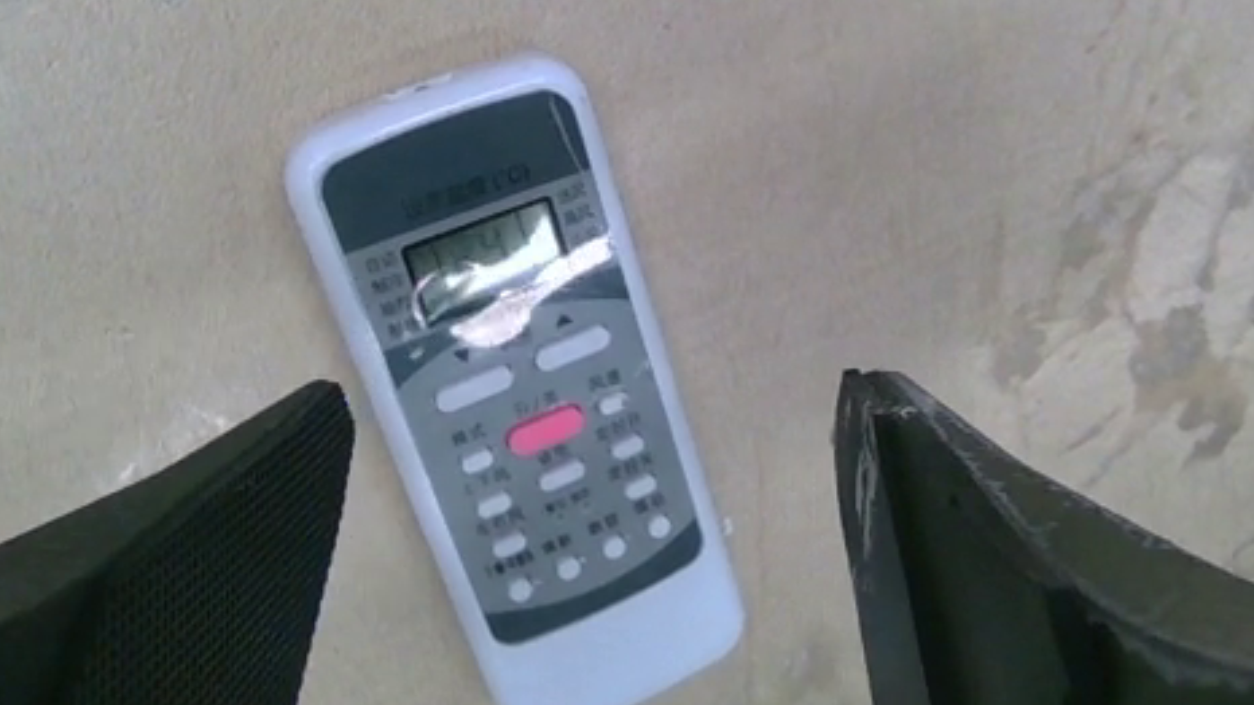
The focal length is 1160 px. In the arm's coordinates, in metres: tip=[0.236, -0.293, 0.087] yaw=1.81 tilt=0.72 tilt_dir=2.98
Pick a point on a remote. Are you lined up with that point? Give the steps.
Remote: pixel (448, 184)
Going straight down, the gripper lands at: (511, 279)
Offset right in the image: about -0.010 m
Offset up in the image: about 0.017 m
Image right, in the arm's axes = (cos(yaw), sin(yaw)) = (cos(1.81), sin(1.81)) = (-0.237, 0.972)
Image up, in the arm's axes = (-sin(yaw), cos(yaw)) = (-0.972, -0.237)
Move = offset right * image right + offset up * image up = -0.010 * (-0.237, 0.972) + 0.017 * (-0.972, -0.237) = (-0.014, -0.014) m
Goal = tip + move = (0.236, -0.293) + (-0.014, -0.014) = (0.222, -0.307) m
Length of the move = sqrt((-0.014)^2 + (-0.014)^2) = 0.01980 m
Lined up (within 0.02 m)? 0.01980 < 0.02, so yes
